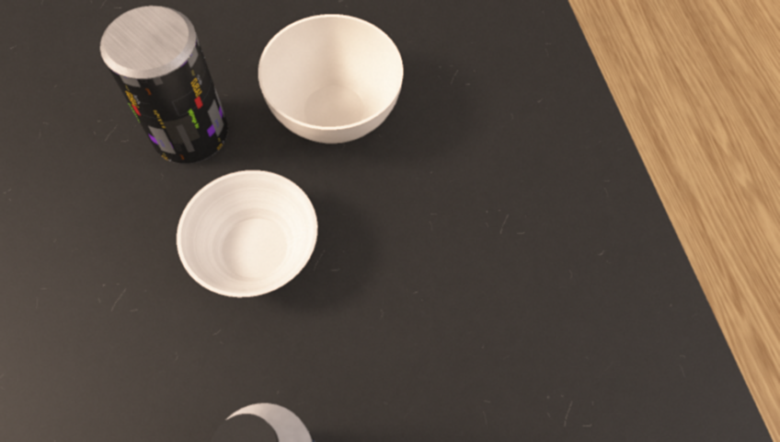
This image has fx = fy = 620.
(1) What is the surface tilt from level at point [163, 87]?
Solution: Approximately 90 degrees.
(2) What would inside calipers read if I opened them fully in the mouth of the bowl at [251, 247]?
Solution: Approximately 98 millimetres.
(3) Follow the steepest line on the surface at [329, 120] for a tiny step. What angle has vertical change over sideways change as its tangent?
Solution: Approximately 0 degrees.
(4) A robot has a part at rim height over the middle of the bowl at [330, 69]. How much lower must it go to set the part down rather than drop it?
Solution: Approximately 56 millimetres.
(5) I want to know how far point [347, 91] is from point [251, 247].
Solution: Approximately 173 millimetres.
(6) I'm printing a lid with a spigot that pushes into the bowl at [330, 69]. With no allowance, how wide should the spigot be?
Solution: Approximately 114 millimetres.
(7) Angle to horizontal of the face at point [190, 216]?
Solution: Approximately 57 degrees.
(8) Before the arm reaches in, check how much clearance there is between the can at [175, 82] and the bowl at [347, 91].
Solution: Approximately 36 millimetres.
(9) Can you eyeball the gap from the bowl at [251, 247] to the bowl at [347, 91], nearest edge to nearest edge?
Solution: Approximately 40 millimetres.
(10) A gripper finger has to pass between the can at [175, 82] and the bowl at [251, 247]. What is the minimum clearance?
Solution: Approximately 45 millimetres.
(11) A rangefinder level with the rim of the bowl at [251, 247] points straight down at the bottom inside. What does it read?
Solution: Approximately 32 millimetres.
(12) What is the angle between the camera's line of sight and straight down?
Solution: Approximately 26 degrees.
